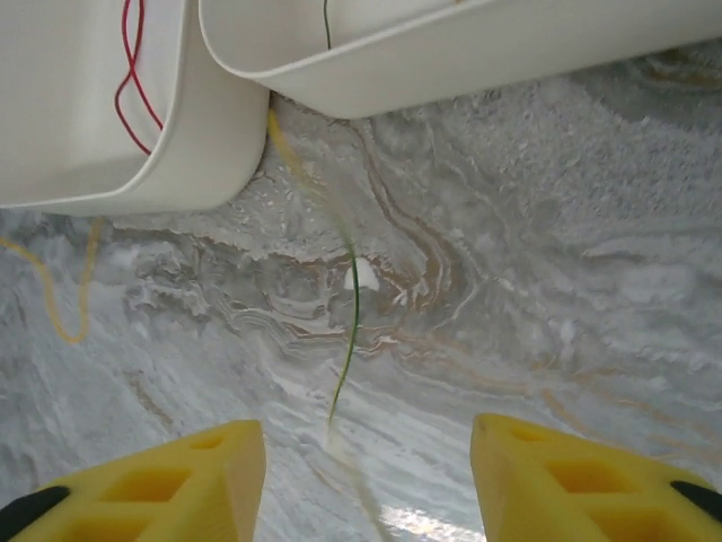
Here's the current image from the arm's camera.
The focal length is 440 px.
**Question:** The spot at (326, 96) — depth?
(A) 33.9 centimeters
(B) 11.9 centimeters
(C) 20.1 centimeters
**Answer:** C

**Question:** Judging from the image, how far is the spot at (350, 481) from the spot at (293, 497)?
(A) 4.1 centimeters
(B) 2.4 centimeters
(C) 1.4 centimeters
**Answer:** A

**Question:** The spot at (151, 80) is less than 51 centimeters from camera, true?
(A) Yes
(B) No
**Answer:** A

